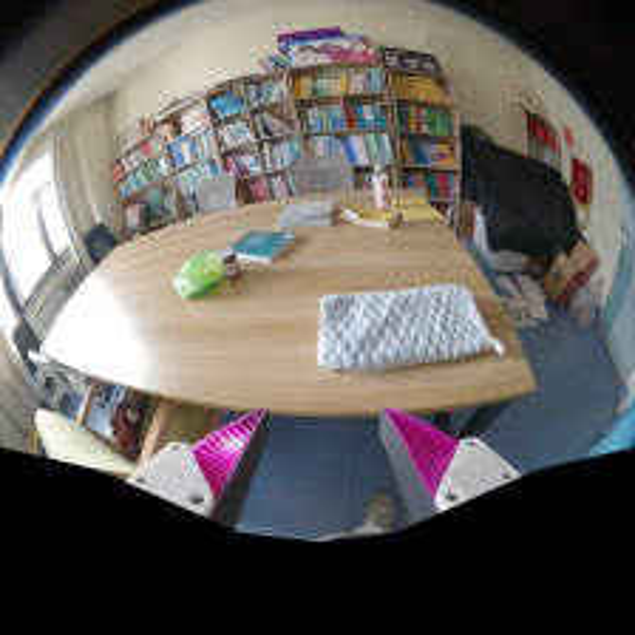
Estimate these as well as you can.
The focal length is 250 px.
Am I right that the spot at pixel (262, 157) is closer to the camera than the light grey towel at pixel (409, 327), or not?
no

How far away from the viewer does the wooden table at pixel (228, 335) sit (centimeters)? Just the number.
57.4

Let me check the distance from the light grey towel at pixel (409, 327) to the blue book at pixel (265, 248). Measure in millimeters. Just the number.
579

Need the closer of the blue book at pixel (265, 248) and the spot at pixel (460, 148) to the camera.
blue book at pixel (265, 248)

